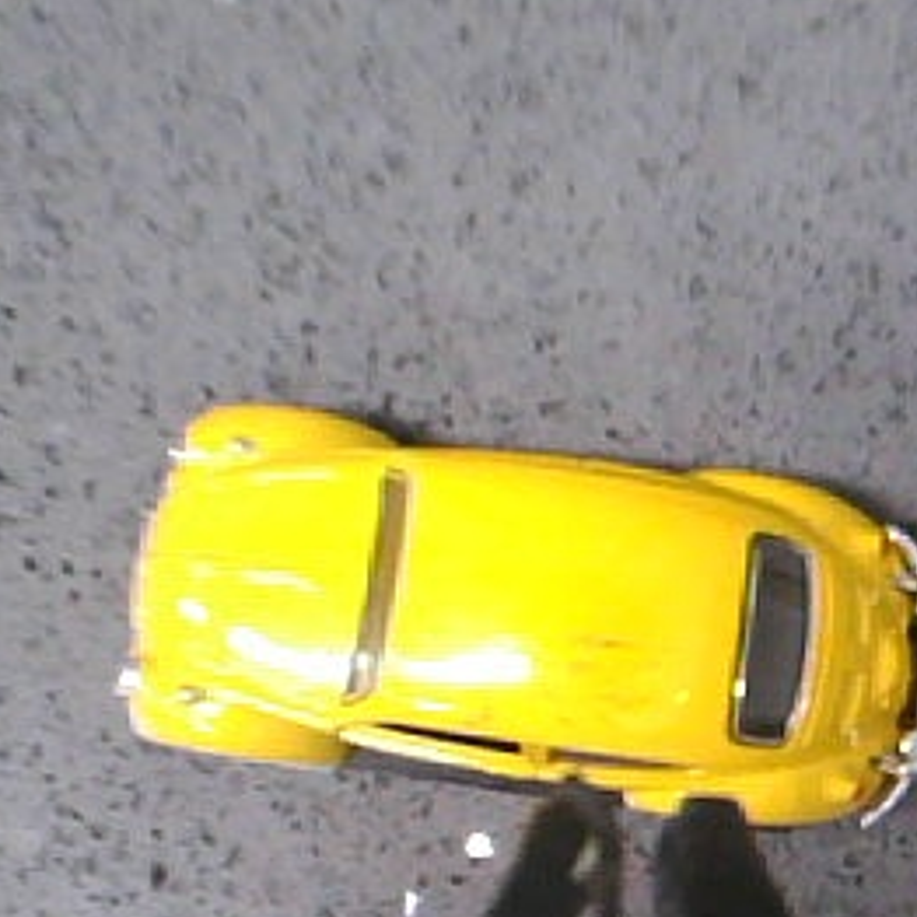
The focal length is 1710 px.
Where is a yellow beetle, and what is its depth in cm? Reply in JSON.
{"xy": [656, 635], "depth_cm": 21.2}
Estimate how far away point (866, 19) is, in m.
0.267
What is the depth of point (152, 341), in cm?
25.8
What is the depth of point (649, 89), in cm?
26.5
